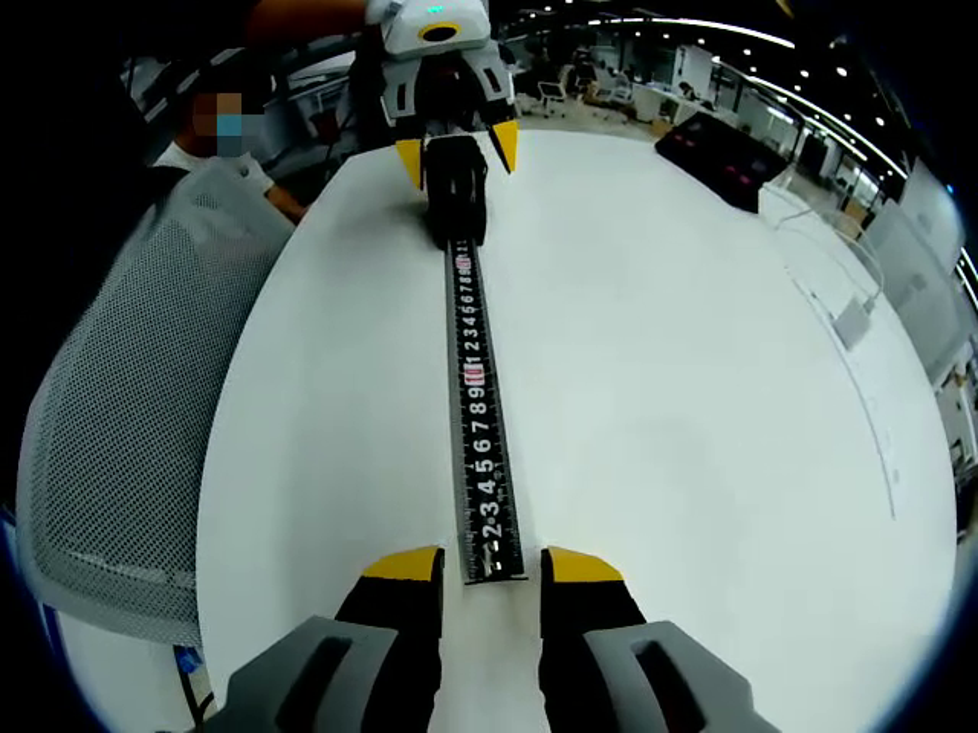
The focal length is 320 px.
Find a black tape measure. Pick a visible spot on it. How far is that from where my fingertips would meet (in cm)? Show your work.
Where the fingertips would meet: pixel (502, 535), depth ≈ 12.5 cm
Black tape measure: pixel (483, 480), depth ≈ 14.3 cm
Forward = object depth - fingertip depth = 14.3 - 12.5 = 1.8 cm
Right of the fingertips ≈ -0.8 cm
Down from the fingertips ≈ -2.0 cm
Distance = √(forward² + right² + down²) = √(1.8² + (-0.8)² + (-2.0)²) = 2.8 cm
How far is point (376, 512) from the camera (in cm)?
14.7
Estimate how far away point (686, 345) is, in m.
0.189
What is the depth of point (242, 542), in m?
0.133
